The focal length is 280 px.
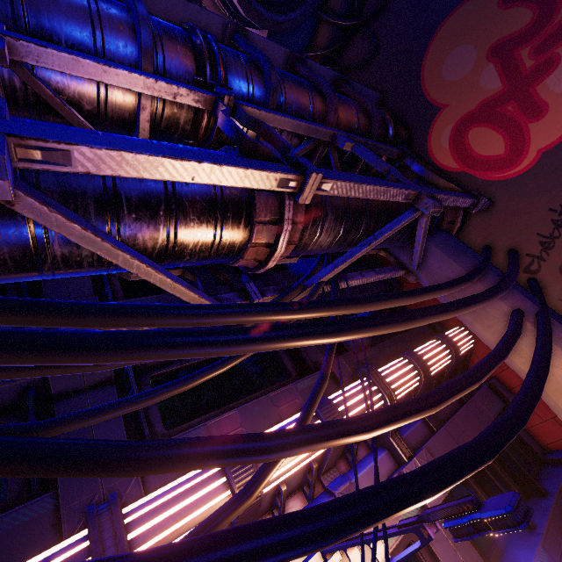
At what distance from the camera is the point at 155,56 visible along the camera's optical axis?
3771 millimetres

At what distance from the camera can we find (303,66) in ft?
19.7

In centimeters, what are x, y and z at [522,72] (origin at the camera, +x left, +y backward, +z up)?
(-502, -586, 435)

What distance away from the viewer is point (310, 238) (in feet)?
13.0

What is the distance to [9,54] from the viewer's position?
2.74 metres

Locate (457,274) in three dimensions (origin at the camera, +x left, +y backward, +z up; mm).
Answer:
(-3617, -5773, 135)

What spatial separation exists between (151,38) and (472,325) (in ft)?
23.3

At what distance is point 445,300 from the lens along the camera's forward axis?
606 centimetres

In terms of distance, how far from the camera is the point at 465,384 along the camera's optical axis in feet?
9.88

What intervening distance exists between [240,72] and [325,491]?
7376mm

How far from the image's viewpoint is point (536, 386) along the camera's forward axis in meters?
3.10

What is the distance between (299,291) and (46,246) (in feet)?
9.78

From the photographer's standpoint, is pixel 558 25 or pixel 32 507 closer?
pixel 32 507

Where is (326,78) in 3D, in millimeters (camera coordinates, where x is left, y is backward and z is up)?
(-1117, -6938, 4997)

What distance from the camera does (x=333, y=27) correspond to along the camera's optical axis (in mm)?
8875

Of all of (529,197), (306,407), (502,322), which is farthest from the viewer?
(529,197)

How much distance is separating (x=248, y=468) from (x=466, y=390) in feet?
9.90

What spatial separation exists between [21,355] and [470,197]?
7.00 m

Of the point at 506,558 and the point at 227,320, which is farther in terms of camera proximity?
the point at 506,558

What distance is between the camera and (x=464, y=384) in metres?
3.00

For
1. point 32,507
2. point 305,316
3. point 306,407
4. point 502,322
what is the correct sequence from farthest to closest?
point 502,322 > point 32,507 > point 306,407 > point 305,316

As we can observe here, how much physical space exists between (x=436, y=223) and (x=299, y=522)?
6.20 m

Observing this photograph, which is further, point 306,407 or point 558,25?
point 558,25
